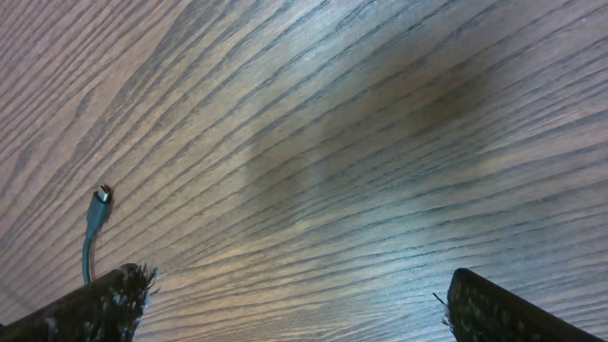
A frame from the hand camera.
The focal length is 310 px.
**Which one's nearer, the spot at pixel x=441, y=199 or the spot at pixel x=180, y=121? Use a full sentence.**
Between the spot at pixel x=441, y=199 and the spot at pixel x=180, y=121, the one that comes first in depth is the spot at pixel x=441, y=199.

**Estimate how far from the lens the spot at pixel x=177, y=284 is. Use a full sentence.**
Along the camera's viewing axis, the spot at pixel x=177, y=284 is 21.0 centimeters out.

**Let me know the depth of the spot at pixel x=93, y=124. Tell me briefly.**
The depth of the spot at pixel x=93, y=124 is 18.0 centimeters.

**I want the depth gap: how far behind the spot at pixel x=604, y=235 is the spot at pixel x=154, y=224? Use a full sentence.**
The spot at pixel x=154, y=224 is more remote from the camera than the spot at pixel x=604, y=235 by 6.7 centimeters.

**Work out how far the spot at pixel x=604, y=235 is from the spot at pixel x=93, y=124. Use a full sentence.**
In the real scene, the spot at pixel x=604, y=235 and the spot at pixel x=93, y=124 are separated by 26.0 centimeters, point to point.

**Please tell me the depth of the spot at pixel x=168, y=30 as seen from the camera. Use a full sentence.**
From where the picture was taken, the spot at pixel x=168, y=30 is about 14.7 centimeters away.

